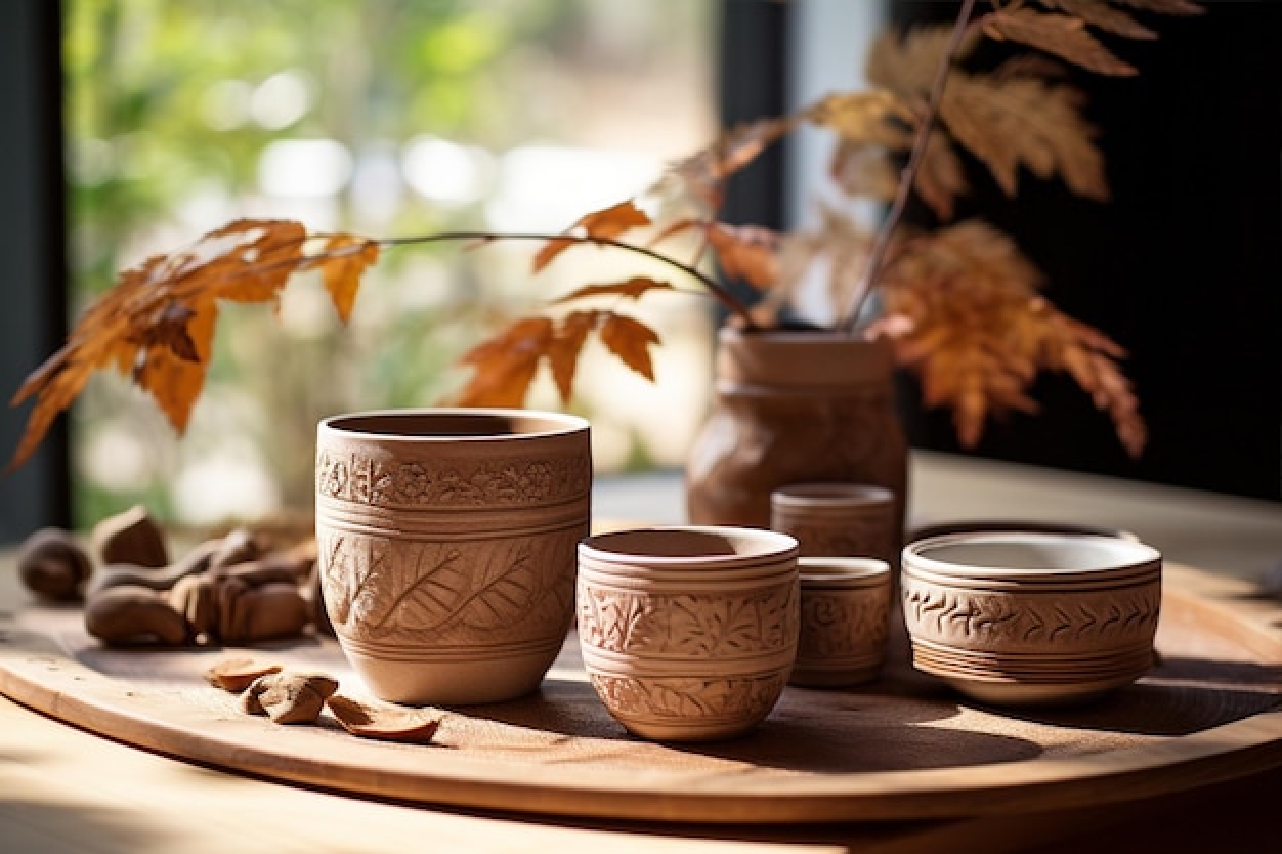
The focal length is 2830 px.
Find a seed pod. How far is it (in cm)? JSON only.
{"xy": [134, 619], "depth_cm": 104.4}
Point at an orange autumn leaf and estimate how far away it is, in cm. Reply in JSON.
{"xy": [181, 318], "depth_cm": 96.8}
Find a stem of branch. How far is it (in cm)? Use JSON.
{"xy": [590, 240], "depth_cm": 101.7}
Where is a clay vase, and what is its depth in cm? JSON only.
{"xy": [451, 547], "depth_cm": 92.3}
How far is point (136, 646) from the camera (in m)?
1.05
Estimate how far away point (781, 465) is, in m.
1.10
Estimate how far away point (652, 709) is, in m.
0.89
